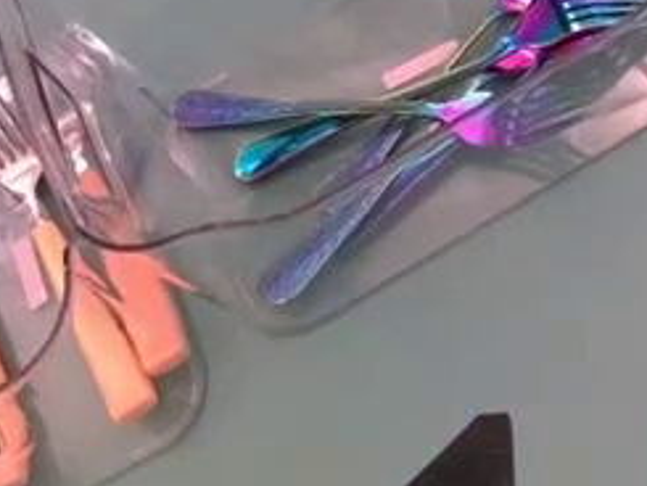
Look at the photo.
please estimate depth for the surface at (513, 402)
I need it in millimetres.

322

please estimate depth for the surface at (334, 315)
I need it in millimetres.

368

please estimate depth for the surface at (291, 246)
I need it in millimetres.

390

please estimate depth for the surface at (410, 434)
I need it in millimetres.

332

